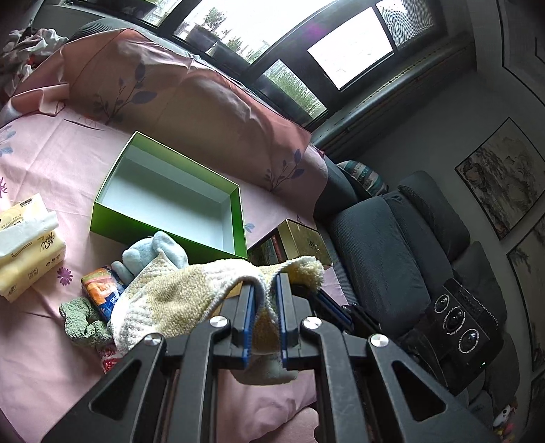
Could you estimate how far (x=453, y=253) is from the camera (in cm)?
90.8

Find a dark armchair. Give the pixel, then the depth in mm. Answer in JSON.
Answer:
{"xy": [394, 249], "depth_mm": 926}

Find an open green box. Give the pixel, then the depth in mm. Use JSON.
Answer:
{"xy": [171, 196], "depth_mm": 422}

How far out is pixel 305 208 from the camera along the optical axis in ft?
3.129

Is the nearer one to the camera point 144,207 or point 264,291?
point 264,291

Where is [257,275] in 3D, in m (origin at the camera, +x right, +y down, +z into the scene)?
(-0.008, 0.029, 0.114)

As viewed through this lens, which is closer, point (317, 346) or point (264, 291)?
point (317, 346)

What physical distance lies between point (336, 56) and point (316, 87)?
11.17 inches

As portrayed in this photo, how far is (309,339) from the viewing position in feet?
0.239

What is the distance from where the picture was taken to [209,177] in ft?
1.524

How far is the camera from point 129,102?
15.90 inches

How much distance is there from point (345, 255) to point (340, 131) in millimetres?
848

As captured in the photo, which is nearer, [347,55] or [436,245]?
[436,245]

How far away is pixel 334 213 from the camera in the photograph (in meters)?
1.099

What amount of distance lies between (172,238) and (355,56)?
5.279ft

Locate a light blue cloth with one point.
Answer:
[153,253]

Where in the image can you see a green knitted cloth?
[82, 320]

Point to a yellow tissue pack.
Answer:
(24,246)

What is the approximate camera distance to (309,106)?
1.463 meters

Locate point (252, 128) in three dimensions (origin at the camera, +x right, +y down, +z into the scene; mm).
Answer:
(-63, -294, 643)

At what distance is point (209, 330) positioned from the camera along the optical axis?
7.2cm

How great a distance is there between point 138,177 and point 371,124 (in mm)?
1457
